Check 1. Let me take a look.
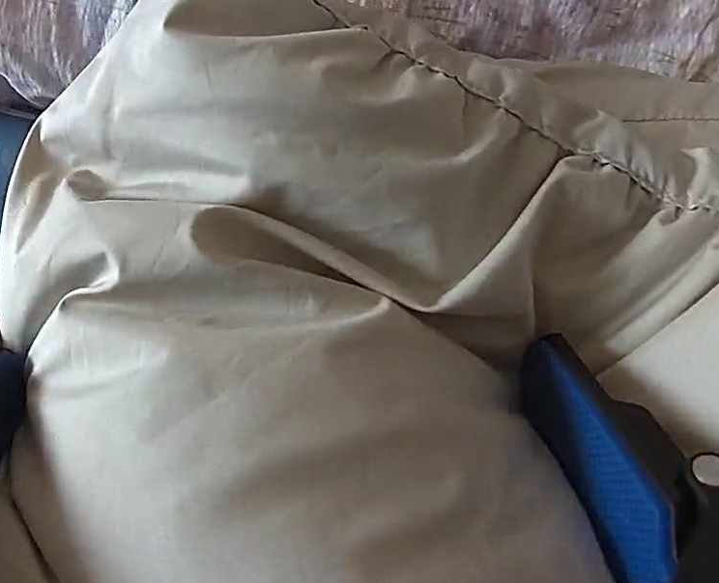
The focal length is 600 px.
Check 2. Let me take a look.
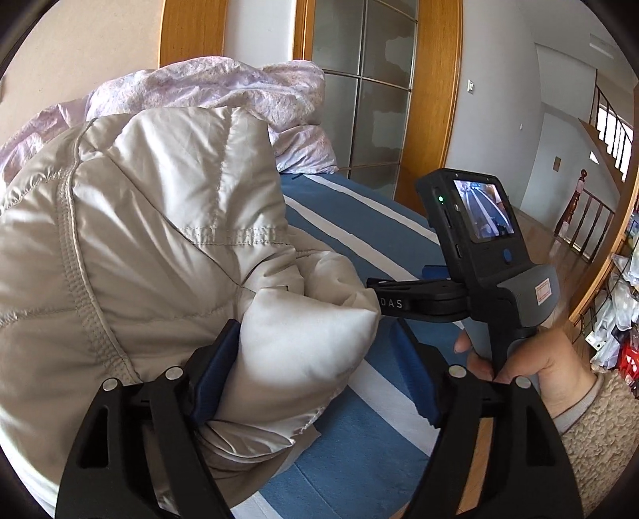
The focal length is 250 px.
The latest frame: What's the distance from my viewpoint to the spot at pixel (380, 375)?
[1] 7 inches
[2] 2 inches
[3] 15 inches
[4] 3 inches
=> [1]
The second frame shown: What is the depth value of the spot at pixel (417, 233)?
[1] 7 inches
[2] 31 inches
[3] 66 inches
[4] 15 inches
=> [4]
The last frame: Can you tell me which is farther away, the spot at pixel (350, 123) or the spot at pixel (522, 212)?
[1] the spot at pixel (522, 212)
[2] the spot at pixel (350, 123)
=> [1]
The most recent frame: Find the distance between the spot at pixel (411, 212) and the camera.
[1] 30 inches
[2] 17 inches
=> [2]
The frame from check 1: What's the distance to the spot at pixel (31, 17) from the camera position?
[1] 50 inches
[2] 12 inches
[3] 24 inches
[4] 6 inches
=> [4]
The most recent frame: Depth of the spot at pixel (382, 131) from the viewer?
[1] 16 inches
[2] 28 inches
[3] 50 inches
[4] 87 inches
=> [3]
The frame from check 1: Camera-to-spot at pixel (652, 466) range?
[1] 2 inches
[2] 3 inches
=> [2]
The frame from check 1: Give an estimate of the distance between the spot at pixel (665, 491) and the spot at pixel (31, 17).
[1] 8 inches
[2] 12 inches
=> [1]
